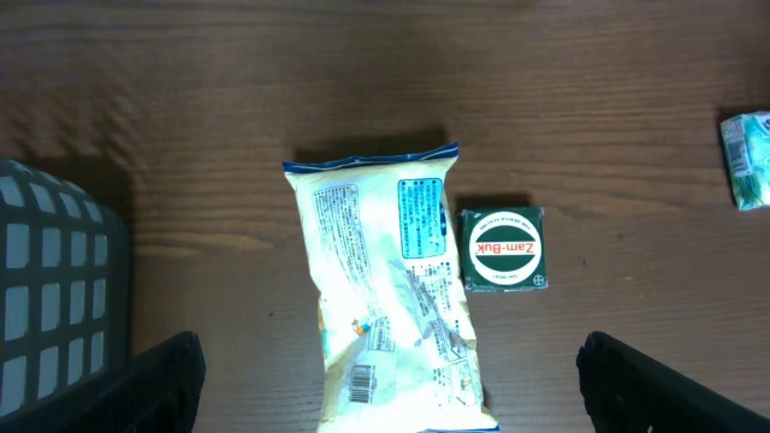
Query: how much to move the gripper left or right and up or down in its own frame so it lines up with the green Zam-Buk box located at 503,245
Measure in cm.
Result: 8.8 cm to the right; 7.9 cm down
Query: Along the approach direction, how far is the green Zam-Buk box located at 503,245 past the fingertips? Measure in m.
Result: 0.187 m
